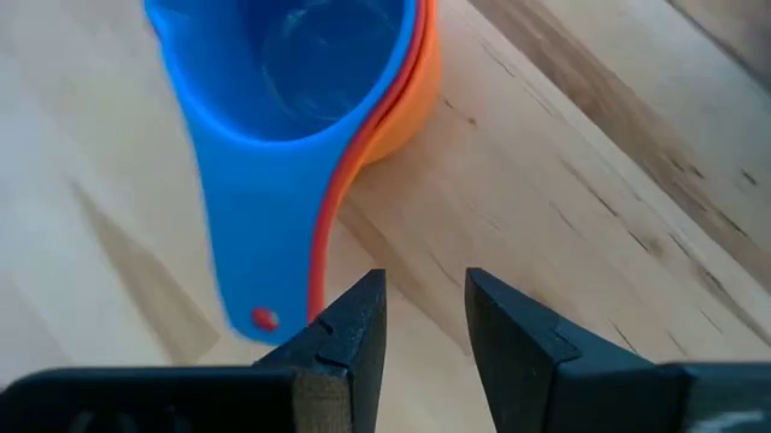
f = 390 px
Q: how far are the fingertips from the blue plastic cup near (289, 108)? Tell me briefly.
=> 3.5 inches from the fingertips.
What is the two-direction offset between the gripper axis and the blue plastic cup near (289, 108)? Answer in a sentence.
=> The in-plane displacement from the gripper axis to the blue plastic cup near (289, 108) amounts to 2.0 inches left and 1.7 inches up.
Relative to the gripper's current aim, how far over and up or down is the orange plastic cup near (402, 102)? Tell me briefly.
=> 0.3 inches left and 1.9 inches up, then it's aligned.
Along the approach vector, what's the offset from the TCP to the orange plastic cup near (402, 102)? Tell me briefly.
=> Around 0.5 inches to go.
